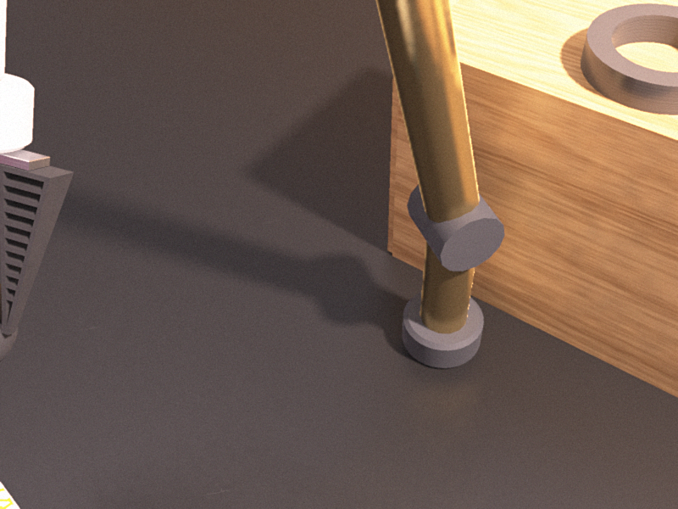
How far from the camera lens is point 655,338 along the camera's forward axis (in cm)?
66.4

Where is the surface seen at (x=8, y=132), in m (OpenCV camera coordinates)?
(-0.189, -0.069, 0.448)

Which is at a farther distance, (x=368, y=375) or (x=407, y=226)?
(x=407, y=226)

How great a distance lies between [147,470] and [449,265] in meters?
0.304

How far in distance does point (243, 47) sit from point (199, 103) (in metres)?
0.135

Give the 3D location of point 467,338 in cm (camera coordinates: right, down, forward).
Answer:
(11.4, 7.4, 69.9)

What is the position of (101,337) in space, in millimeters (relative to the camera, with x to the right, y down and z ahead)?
(-228, 79, 753)

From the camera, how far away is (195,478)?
65.1 centimetres

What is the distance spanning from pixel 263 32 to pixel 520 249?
0.586 meters

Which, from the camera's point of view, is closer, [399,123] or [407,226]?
[399,123]

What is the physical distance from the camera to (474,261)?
62.4 cm

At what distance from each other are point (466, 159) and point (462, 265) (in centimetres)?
10.1

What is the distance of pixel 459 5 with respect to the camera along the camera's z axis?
663 millimetres

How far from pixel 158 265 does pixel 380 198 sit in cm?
25.2

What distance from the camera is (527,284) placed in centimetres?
71.9

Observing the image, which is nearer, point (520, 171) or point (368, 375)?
point (520, 171)

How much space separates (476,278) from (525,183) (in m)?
0.140

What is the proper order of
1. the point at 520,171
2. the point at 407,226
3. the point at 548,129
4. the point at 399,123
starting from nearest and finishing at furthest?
the point at 548,129 → the point at 520,171 → the point at 399,123 → the point at 407,226

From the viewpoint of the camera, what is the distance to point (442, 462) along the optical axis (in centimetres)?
65.5

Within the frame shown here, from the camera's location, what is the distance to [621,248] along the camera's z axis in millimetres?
625

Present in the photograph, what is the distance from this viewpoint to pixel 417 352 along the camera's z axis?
714 mm

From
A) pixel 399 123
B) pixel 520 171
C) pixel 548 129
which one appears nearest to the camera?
pixel 548 129

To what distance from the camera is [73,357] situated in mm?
738
